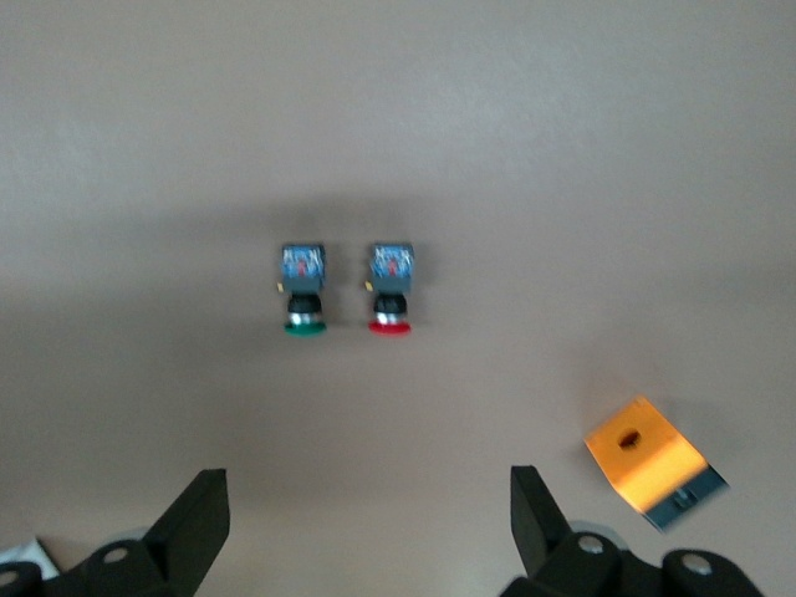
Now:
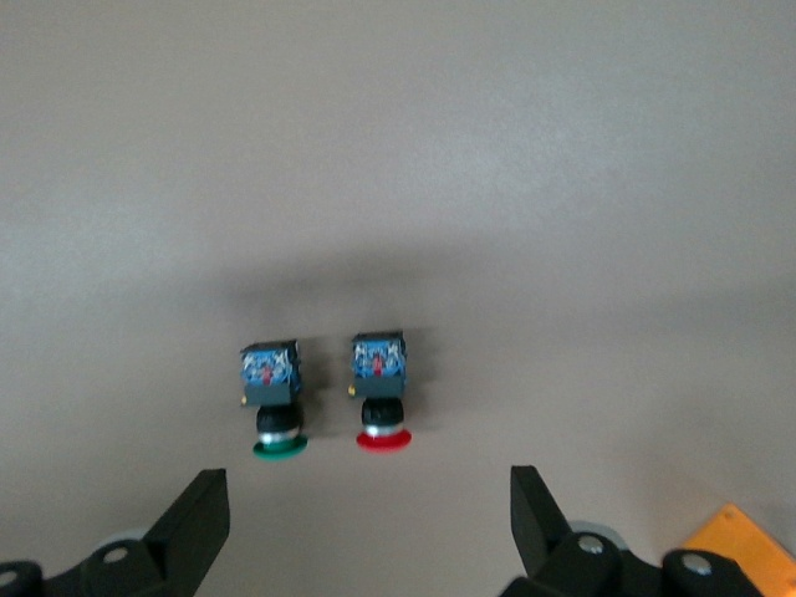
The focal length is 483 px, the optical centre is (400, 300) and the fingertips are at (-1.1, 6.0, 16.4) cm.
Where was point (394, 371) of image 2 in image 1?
[405, 273]
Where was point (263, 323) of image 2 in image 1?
[296, 229]
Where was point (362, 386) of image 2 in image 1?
[377, 282]
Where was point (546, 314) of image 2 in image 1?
[525, 240]
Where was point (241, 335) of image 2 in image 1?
[278, 236]
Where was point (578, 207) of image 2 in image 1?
[562, 157]
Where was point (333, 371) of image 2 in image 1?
[351, 270]
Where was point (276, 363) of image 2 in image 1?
[311, 260]
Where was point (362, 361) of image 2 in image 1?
[380, 262]
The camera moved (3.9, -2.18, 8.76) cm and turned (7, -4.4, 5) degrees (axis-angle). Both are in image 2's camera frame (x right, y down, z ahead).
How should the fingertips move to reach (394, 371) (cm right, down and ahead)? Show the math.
Same point in image 1: (405, 273)
Lens distortion: small
Corrected for the turn = (405, 273) rotated by (-7, 4.4, -5) degrees = (442, 330)
Parallax in x = 442 - 394 = 48 px
Pixels from centre = 442 - 400 = 42 px
Depth = (focal length · move right - pixels from centre · move ahead) / parallax = (483 · 3.9 - 42 · 8.76) / 48 = (1883.7 - 367.92) / 48 = 1515.78 / 48 = 31.6 cm
Right of the camera = (x - centre x) · depth / focal length = (394 - 400) · 31.6 / 483 = -0.4 cm
Down from the camera = (y - centre y) · depth / focal length = (371 - 300) · 31.6 / 483 = 4.6 cm
From the fingertips = (right, down, depth) - fingertips = (-0.4, 4.6, 31.6) - (-1.1, 6.0, 16.4) = (0.7, -1.4, 15.2) cm
Is that point where the fingertips would close? no
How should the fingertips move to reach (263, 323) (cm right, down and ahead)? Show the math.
Same point in image 1: (296, 229)
Lens distortion: small
Corrected for the turn = (296, 229) rotated by (-7, 4.4, -5) degrees = (332, 297)
Parallax in x = 332 - 263 = 69 px
Pixels from centre = 332 - 400 = -68 px
Depth = (focal length · move right - pixels from centre · move ahead) / parallax = (483 · 3.9 - (-68) · 8.76) / 69 = (1883.7 - (-595.68)) / 69 = 2479.38 / 69 = 35.9 cm
Right of the camera = (x - centre x) · depth / focal length = (263 - 400) · 35.9 / 483 = -10.2 cm
Down from the camera = (y - centre y) · depth / focal length = (323 - 300) · 35.9 / 483 = 1.7 cm
From the fingertips = (right, down, depth) - fingertips = (-10.2, 1.7, 35.9) - (-1.1, 6.0, 16.4) = (-9.1, -4.3, 19.5) cm
Is that point where the fingertips would close? no
